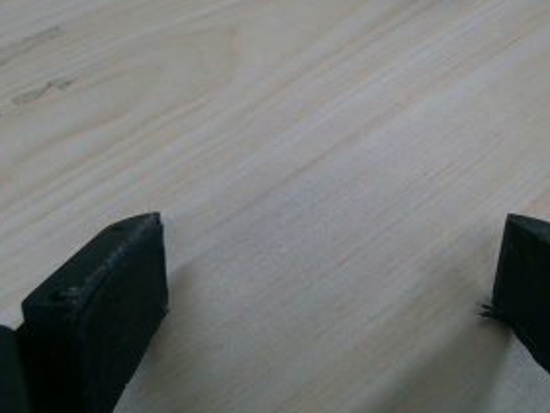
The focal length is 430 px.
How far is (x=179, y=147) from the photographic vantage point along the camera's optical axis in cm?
13.3

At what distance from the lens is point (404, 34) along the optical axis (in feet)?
0.500

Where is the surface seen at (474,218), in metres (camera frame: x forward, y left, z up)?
(0.116, -0.056, -0.003)

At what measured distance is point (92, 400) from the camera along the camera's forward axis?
0.212 feet

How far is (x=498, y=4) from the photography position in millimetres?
158

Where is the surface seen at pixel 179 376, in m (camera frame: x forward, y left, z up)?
(0.101, 0.023, -0.040)

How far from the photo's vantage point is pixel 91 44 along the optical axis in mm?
157

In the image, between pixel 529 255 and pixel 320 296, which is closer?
pixel 529 255

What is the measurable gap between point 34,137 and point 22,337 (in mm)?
93

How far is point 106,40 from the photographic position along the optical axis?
0.157m

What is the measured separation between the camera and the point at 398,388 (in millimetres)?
97

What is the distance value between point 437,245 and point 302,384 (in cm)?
5.1

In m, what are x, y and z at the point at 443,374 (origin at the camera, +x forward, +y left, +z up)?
(0.098, -0.040, -0.040)

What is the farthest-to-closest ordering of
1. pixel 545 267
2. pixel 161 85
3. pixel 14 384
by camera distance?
1. pixel 161 85
2. pixel 545 267
3. pixel 14 384

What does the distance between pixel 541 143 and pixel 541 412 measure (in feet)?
0.255

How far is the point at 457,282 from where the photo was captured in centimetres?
10.8

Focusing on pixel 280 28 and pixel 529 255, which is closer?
pixel 529 255

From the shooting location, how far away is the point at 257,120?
13.7 centimetres

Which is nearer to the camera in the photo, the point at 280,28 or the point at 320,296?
the point at 320,296

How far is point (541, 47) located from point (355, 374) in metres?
0.131

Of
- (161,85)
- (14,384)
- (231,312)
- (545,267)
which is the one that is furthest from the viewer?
(161,85)

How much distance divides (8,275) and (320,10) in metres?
0.135

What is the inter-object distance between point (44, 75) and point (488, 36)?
6.22 inches
